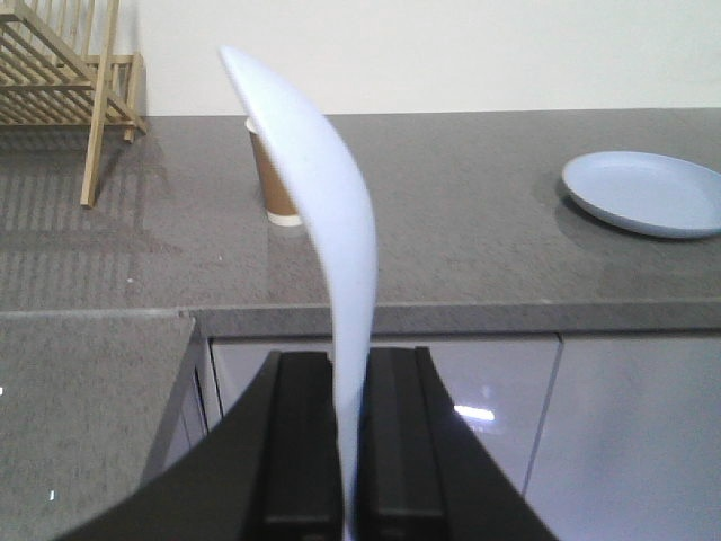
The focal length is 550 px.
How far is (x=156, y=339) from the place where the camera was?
0.564 m

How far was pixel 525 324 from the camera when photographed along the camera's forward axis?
0.611 m

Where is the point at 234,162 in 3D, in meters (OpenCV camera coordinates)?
(-0.179, -0.139, 0.902)

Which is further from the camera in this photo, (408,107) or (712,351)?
(408,107)

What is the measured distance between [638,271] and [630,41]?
1.941ft

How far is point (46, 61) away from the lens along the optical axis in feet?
2.454

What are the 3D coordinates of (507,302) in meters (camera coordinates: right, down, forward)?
(0.173, 0.058, 0.598)

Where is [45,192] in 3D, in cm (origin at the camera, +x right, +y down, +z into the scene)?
(-44.1, -8.3, 82.6)

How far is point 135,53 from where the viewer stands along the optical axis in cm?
100.9

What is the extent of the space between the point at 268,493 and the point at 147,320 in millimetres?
547

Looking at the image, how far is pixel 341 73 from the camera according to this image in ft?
3.474

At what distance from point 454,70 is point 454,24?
0.271 feet

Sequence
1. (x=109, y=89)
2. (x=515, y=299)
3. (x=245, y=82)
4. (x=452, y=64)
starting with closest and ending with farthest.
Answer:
(x=245, y=82)
(x=515, y=299)
(x=109, y=89)
(x=452, y=64)

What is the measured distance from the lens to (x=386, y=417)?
0.093 meters

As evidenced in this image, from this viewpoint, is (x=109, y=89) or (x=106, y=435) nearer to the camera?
(x=106, y=435)

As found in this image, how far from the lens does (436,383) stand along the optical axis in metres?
0.103

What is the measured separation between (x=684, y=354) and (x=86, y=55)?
1046mm

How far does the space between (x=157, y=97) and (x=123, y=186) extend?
0.319 meters

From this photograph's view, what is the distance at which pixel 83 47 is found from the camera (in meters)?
1.008

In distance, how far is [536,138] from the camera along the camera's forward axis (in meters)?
0.972

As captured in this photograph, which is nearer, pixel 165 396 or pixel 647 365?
pixel 165 396

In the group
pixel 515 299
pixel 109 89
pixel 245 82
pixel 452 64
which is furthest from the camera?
pixel 452 64

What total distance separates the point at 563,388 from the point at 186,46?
2.795 feet
